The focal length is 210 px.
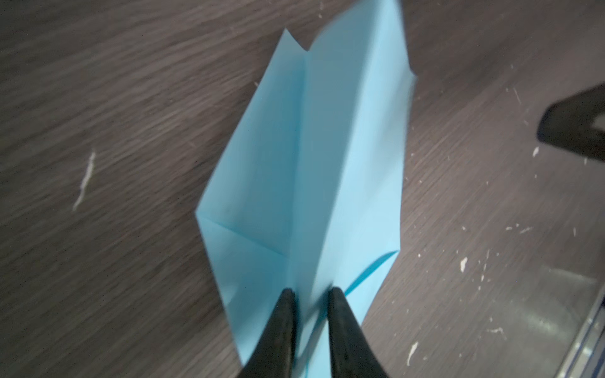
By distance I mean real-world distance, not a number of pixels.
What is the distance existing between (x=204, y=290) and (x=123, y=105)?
86mm

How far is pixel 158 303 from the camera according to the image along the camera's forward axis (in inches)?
3.80

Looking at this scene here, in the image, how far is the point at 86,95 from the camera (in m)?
0.087

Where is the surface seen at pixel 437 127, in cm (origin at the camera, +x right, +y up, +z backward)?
(9.6, 3.8, -15.8)

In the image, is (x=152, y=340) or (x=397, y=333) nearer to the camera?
(x=152, y=340)

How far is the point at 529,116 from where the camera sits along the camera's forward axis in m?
0.202

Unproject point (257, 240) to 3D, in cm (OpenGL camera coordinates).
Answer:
(-2.7, -2.9, -11.1)

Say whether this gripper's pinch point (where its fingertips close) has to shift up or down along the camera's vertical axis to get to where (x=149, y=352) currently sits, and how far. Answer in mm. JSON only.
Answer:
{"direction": "down", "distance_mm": 22}

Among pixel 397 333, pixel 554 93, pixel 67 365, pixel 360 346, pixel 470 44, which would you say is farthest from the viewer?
pixel 554 93

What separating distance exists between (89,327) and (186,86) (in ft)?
0.344

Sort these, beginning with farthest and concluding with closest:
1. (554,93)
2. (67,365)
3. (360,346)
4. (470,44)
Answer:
1. (554,93)
2. (470,44)
3. (67,365)
4. (360,346)

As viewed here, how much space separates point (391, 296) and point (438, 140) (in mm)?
112

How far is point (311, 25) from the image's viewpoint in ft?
0.395

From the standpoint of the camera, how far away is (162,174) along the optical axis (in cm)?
9.6

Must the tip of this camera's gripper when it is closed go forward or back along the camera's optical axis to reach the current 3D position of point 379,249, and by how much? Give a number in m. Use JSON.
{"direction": "forward", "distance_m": 0.045}

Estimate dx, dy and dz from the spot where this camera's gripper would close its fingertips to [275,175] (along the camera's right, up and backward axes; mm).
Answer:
(-17, 54, -20)

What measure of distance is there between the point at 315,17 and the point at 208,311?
0.520 ft

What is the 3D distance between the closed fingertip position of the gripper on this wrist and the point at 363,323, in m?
0.066

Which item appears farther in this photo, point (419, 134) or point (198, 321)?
point (419, 134)

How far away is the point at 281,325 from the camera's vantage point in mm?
70

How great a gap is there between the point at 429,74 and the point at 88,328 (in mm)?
231

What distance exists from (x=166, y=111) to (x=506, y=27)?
0.275m

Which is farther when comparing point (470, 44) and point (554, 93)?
point (554, 93)

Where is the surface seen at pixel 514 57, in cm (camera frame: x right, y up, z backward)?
(18.8, 10.5, -19.3)

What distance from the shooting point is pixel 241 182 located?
0.108 m

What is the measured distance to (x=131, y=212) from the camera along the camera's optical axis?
9.3 centimetres

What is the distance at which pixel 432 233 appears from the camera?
0.158 meters
